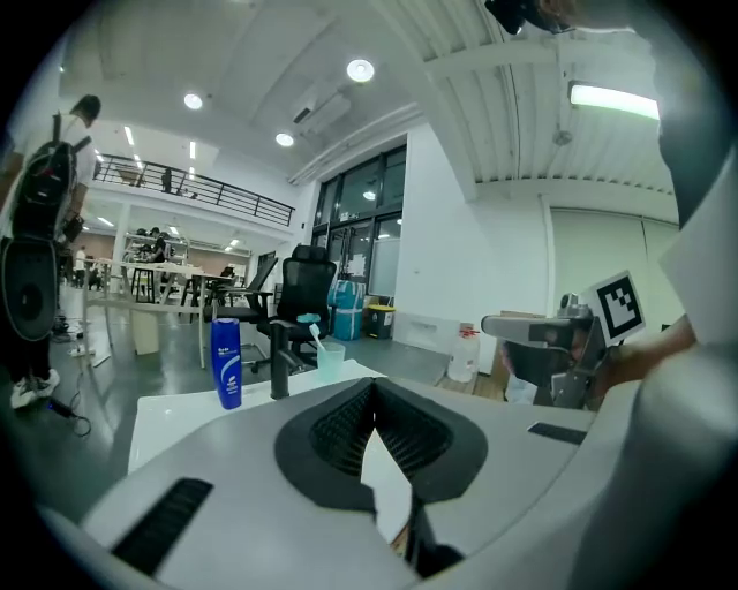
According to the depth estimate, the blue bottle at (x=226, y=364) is 0.25m from the camera.
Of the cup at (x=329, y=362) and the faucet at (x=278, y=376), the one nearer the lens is the faucet.
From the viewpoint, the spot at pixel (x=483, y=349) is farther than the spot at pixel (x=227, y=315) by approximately 0.93m.
